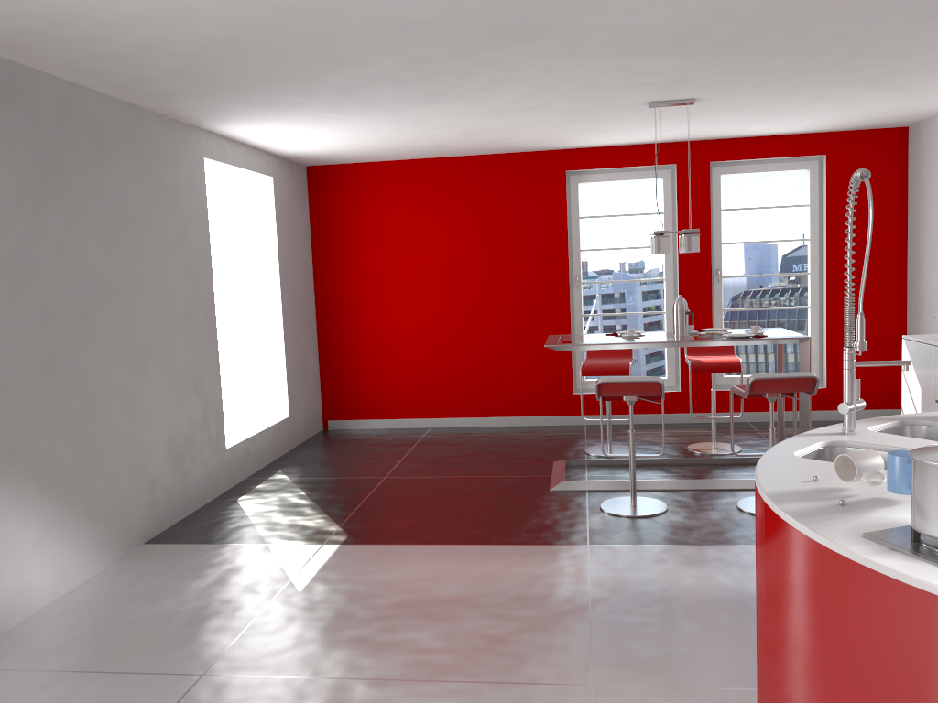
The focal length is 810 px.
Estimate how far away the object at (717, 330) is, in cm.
590.1
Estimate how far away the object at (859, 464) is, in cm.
221.1
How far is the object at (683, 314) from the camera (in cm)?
565.0
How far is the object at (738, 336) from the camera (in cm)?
538.1
